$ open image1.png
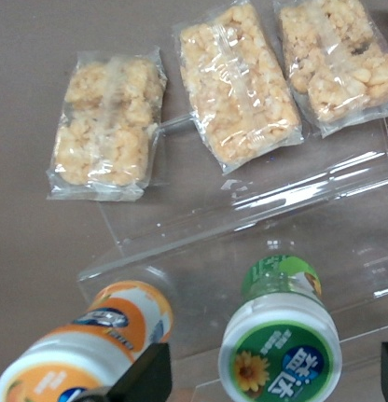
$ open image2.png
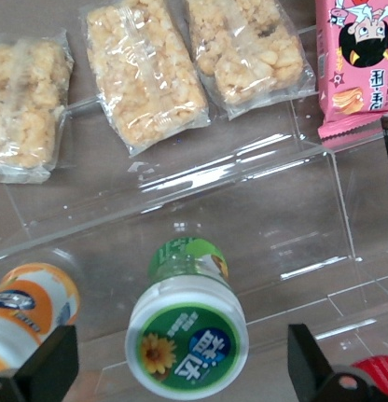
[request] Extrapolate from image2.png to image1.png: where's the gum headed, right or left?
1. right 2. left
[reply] 1. right
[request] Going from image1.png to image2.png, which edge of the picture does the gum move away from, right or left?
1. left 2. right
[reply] 2. right
